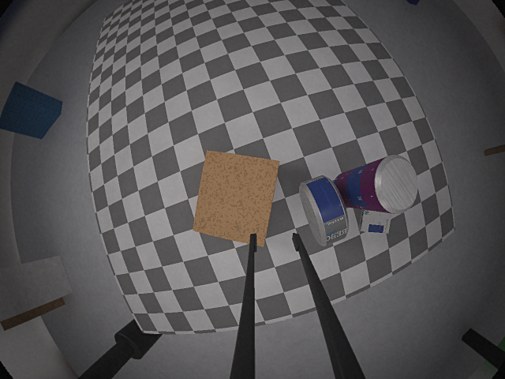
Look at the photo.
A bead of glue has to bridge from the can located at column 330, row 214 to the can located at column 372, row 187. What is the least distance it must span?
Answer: About 14 millimetres
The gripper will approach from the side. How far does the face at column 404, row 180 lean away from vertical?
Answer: About 90 deg
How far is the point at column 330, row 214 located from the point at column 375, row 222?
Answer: About 130 millimetres
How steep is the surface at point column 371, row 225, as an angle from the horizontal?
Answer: About 0 deg
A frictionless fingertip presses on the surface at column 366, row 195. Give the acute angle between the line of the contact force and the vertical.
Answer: About 90 deg
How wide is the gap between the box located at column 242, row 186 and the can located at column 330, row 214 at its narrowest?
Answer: About 31 millimetres
